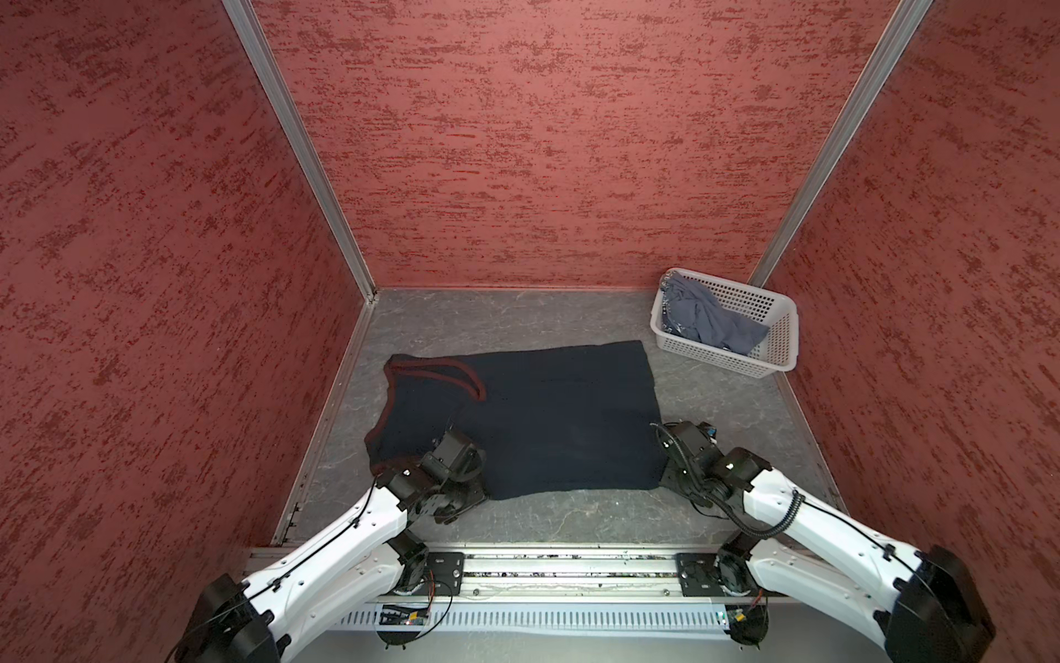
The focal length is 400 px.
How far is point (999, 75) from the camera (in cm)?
60.0
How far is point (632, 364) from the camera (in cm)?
107.1
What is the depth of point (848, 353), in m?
0.89
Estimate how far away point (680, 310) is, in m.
1.04
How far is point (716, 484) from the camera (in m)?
0.59
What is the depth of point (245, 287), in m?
0.76
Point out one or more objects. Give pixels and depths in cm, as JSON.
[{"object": "aluminium mounting rail", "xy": [514, 571], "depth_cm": 76.6}, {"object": "grey blue tank top", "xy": [687, 310], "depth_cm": 103.8}, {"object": "white plastic laundry basket", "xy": [704, 320], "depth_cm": 104.5}]
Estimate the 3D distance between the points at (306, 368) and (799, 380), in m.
1.25
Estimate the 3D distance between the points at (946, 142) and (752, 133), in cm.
33.3
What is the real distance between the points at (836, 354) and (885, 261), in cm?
23.2
